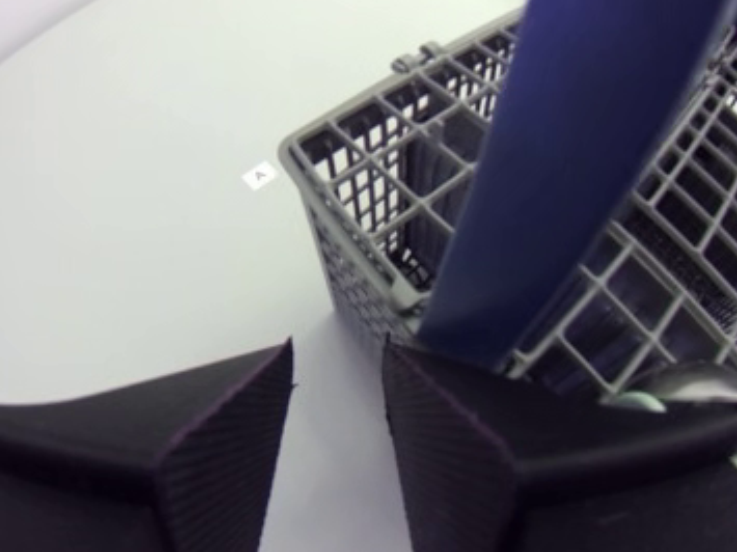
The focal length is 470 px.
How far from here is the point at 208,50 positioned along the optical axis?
0.33 meters

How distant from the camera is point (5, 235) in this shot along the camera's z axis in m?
0.26

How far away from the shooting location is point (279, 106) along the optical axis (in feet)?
0.97

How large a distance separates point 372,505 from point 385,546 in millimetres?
20

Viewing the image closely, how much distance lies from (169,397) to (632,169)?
67 mm

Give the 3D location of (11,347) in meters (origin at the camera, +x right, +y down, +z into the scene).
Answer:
(-0.214, 0.050, 0.223)

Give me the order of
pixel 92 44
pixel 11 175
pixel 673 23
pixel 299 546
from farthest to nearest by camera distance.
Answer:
pixel 92 44 → pixel 11 175 → pixel 299 546 → pixel 673 23

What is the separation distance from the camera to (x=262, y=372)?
86mm

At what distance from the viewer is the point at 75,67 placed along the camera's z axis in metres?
0.34

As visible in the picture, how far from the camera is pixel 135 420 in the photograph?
0.167ft

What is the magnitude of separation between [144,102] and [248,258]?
0.17 metres

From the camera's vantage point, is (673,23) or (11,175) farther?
(11,175)

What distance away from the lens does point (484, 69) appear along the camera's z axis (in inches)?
6.10

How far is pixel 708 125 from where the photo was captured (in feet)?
0.41

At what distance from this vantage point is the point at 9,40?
0.36 metres

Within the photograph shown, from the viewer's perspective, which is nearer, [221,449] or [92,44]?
[221,449]

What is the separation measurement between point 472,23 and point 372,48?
0.09 meters

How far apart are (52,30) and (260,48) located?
0.28m

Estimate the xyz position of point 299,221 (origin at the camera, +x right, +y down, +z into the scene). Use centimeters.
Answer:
(-3.8, -3.0, 25.5)

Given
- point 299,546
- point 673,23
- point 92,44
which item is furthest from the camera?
point 92,44

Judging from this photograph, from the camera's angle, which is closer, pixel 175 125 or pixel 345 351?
pixel 345 351

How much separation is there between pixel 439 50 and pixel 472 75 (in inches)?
0.57

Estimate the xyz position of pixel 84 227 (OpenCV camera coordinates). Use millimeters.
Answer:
(-180, -28, 259)
